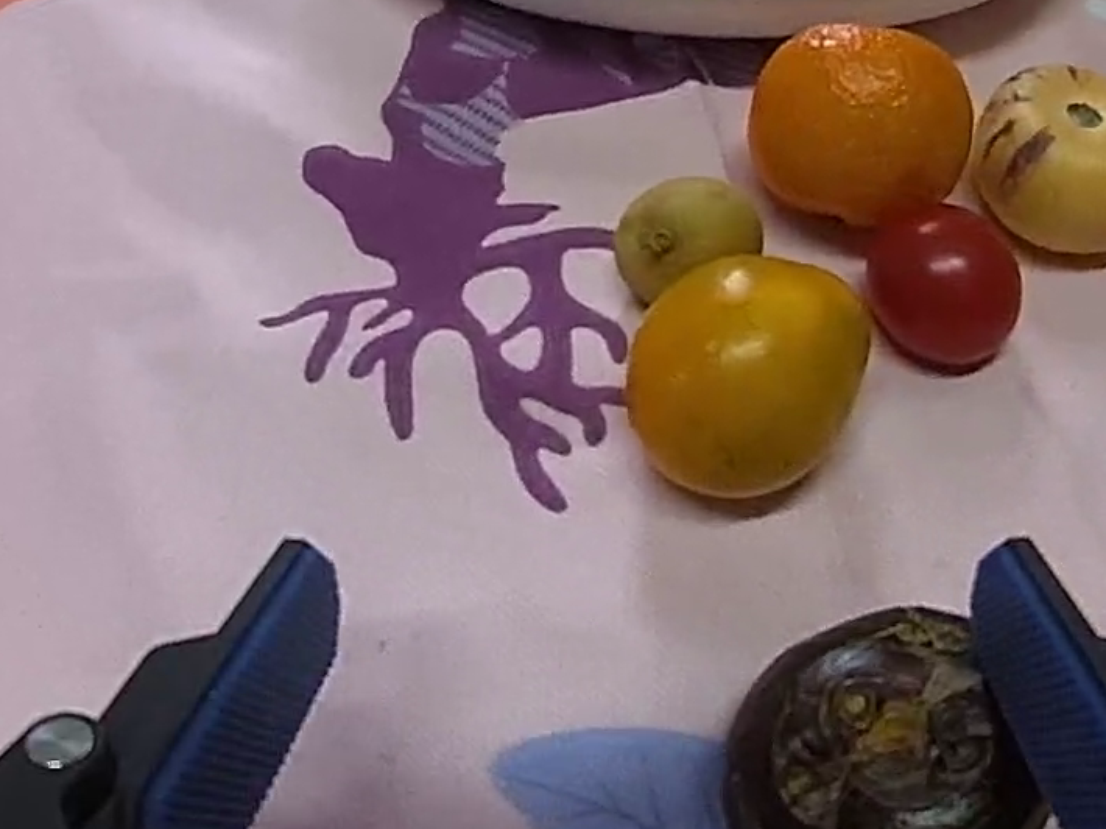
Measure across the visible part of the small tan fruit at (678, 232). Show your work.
Actual size ~ 2.8 cm
Endpoints: (615, 263), (751, 198)
Size in pixels = sqrt((751 - 615)**2 + (263 - 198)**2) = 151 px
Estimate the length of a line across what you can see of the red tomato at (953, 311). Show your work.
Actual size ~ 3.1 cm
Endpoints: (914, 214), (977, 368)
Size in pixels = sqrt((977 - 914)**2 + (368 - 214)**2) = 166 px
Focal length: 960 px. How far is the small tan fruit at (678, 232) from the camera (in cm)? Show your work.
Depth = focal length * actual size / size in pixels = 960 * 2.8 / 151 = 17.8 cm
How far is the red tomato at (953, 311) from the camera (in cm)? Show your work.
Depth = focal length * actual size / size in pixels = 960 * 3.1 / 166 = 17.9 cm
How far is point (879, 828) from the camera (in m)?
0.10
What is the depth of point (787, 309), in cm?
14.6
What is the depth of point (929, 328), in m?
0.17
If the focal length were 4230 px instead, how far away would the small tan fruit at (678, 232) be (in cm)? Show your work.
Depth = focal length * actual size / size in pixels = 4230 * 2.8 / 151 = 78.4 cm
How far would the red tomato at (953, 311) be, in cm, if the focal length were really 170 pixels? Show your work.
Depth = focal length * actual size / size in pixels = 170 * 3.1 / 166 = 3.2 cm
